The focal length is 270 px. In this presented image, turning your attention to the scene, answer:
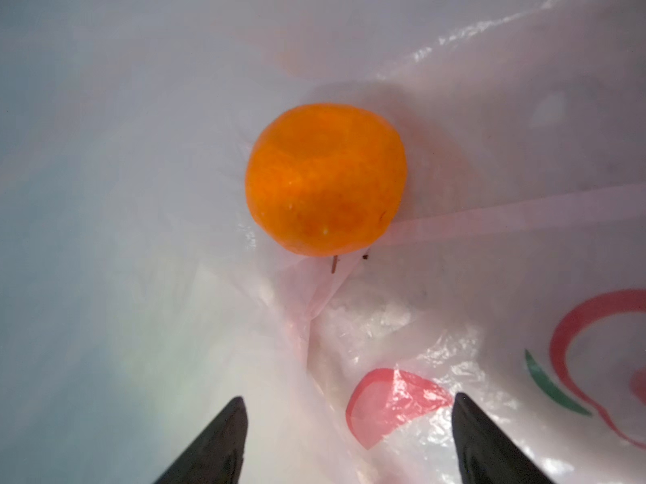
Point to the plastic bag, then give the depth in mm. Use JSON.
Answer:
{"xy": [496, 167], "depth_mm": 99}

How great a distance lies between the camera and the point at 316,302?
6.42 inches

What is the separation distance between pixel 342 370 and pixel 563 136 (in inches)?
5.54

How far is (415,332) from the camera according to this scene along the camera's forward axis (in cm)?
12.5

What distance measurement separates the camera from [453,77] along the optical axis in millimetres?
106

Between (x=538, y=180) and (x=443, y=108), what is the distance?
44 millimetres

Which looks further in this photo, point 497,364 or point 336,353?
point 336,353

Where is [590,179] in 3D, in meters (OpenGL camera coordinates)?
(0.087, 0.019, -0.083)

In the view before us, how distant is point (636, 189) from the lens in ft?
0.25

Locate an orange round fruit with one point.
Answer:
(326,178)

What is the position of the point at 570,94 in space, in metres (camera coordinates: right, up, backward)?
(0.081, 0.045, -0.084)

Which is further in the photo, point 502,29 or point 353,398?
point 353,398

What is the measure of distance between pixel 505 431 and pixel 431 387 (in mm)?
31

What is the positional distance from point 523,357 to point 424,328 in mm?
38

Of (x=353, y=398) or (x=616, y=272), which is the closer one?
(x=616, y=272)

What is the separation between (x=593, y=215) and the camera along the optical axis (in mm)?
83

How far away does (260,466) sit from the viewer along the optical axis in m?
0.21

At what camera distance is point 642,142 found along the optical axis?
75mm

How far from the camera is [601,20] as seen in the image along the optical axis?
79 mm
